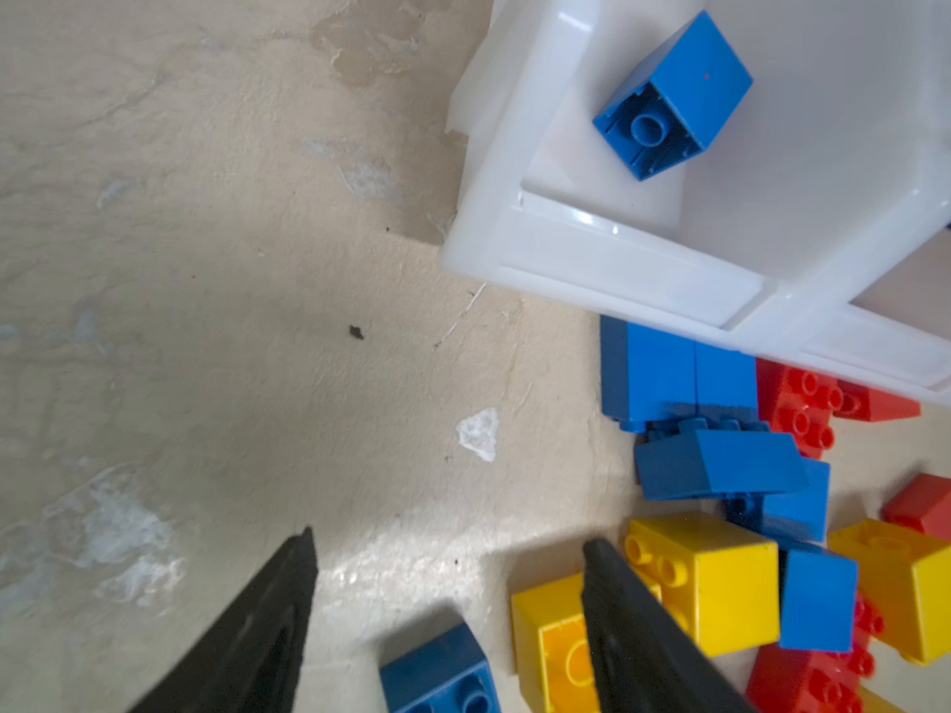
1. Between saying the yellow brick at (x=909, y=565) is on the photo's right and saying it is on the photo's left, which is accurate, the second or the first?
the first
2. If the arm carries something sideways from the blue lego at (x=663, y=117) to the red lego at (x=931, y=505), which direction does it move across the picture, left or right?
right
3. Suppose the picture is shown in a mirror. Does the blue brick at (x=728, y=462) then appear on the left?
yes
4. If the camera image is displayed rotated a half-turn, which side, right or left, would the blue brick at (x=728, y=462) be on relative to the yellow brick at (x=909, y=565)?
right
5. To grab the blue lego at (x=663, y=117), should the gripper head right or left in the camera's view?
right
